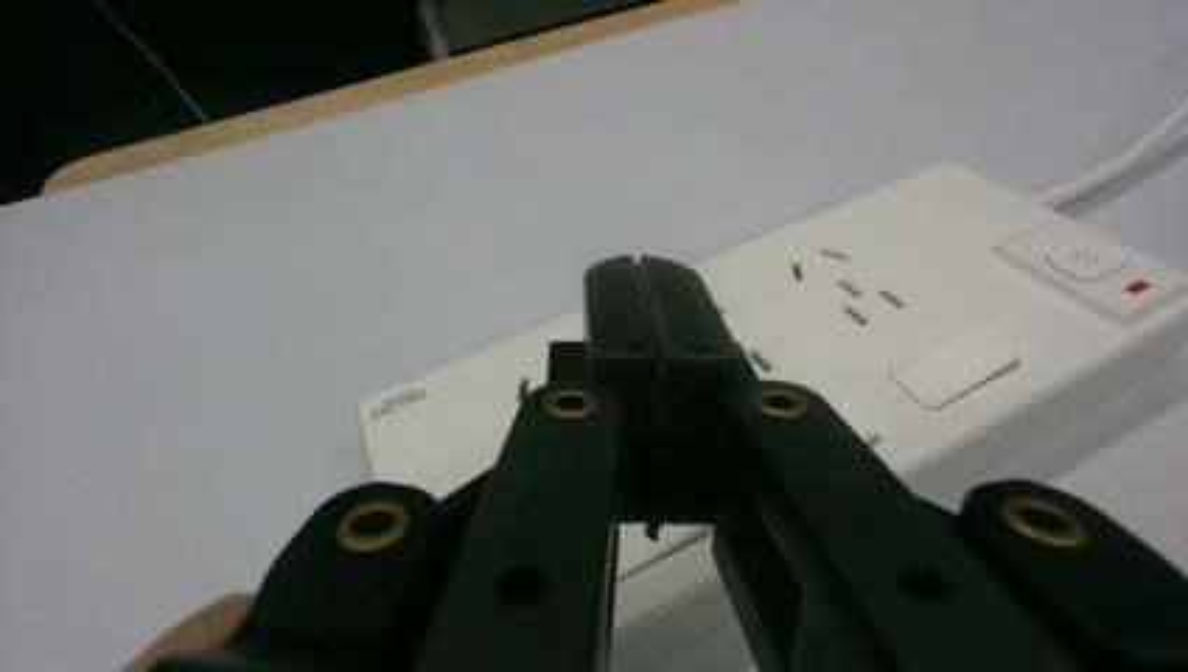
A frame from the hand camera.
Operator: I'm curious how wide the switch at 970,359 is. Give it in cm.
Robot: 1.5cm
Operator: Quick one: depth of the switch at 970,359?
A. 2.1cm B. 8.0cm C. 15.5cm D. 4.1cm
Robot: C
